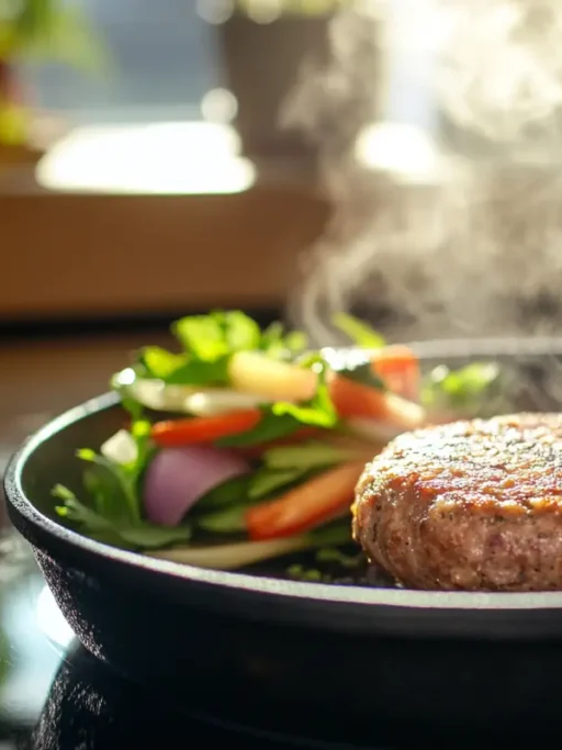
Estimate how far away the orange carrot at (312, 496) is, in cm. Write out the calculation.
Edges: (245, 524), (363, 468)
Physical size ≈ 3.8 cm
Size in the image = √((363 − 245)² + (524 − 468)²) = 131 px
Focal length ≈ 2640 px
Depth = focal length × physical size ÷ size in the image = 2640 × 3.8 ÷ 131 = 76.6 cm
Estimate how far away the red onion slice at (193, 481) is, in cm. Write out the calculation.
Edges: (150, 521), (239, 454)
Physical size ≈ 3.3 cm
Size in the image = √((239 − 150)² + (521 − 454)²) = 111 px
Depth = focal length × physical size ÷ size in the image = 2640 × 3.3 ÷ 111 = 78.5 cm
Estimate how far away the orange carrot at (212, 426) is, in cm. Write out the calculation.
Edges: (150, 434), (260, 418)
Physical size ≈ 3.3 cm
Size in the image = √((260 − 150)² + (434 − 418)²) = 111 px
Depth = focal length × physical size ÷ size in the image = 2640 × 3.3 ÷ 111 = 78.5 cm
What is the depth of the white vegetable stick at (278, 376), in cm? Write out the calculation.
Edges: (228, 366), (314, 393)
Physical size ≈ 2.8 cm
Size in the image = √((314 − 228)² + (393 − 366)²) = 90 px
Depth = focal length × physical size ÷ size in the image = 2640 × 2.8 ÷ 90 = 82.1 cm
